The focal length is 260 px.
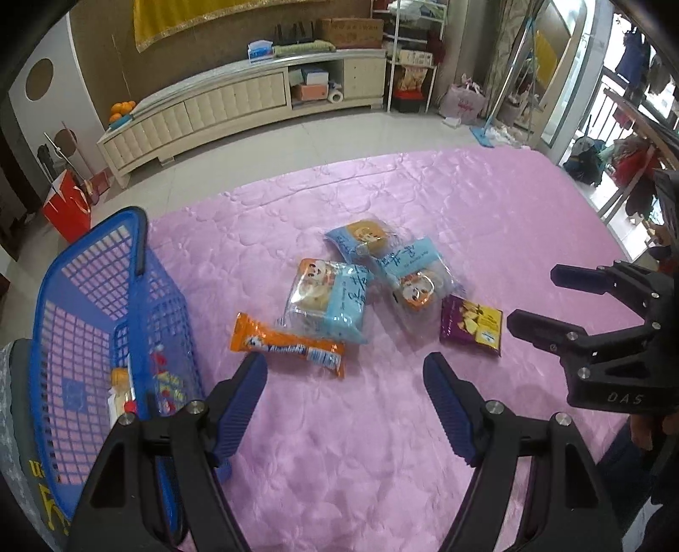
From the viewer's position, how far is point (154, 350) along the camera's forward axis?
135 mm

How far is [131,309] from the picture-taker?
0.127 meters

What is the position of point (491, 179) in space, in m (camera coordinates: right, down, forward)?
(0.263, -0.186, 0.380)

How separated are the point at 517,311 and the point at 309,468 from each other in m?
0.206

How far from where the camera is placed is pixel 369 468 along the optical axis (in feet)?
0.615

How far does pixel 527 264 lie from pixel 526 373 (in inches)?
6.06

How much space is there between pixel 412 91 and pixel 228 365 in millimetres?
1723

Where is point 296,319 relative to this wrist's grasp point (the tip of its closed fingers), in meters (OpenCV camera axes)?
(-0.040, -0.005, 0.092)

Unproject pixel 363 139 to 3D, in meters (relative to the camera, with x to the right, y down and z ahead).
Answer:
(0.104, -0.739, 1.180)

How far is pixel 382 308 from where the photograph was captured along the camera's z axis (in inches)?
10.44

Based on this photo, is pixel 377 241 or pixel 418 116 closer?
pixel 377 241

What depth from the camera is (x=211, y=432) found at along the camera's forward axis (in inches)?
2.49

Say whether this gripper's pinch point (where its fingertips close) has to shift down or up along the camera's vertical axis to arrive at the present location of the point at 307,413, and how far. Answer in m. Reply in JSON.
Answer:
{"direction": "down", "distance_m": 0.081}

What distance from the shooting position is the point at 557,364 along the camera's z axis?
0.743ft

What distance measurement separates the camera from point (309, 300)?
229mm

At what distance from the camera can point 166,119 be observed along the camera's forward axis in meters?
0.907

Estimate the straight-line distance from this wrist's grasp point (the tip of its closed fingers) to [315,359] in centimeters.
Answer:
9.9

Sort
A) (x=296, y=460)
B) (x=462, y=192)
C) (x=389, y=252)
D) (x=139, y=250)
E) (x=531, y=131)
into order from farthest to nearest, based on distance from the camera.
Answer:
(x=531, y=131)
(x=462, y=192)
(x=389, y=252)
(x=296, y=460)
(x=139, y=250)

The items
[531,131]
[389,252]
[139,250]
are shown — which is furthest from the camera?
[531,131]

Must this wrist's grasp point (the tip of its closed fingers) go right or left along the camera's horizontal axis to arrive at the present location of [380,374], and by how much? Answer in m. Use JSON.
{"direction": "right", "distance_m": 0.035}

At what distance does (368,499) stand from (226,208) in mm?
393

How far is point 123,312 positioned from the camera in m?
0.242

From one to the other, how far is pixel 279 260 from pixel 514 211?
368 millimetres

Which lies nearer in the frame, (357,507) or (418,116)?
(357,507)

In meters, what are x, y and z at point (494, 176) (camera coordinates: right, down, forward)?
(0.274, -0.196, 0.386)

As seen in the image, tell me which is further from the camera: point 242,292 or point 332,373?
point 242,292

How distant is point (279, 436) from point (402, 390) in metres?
0.121
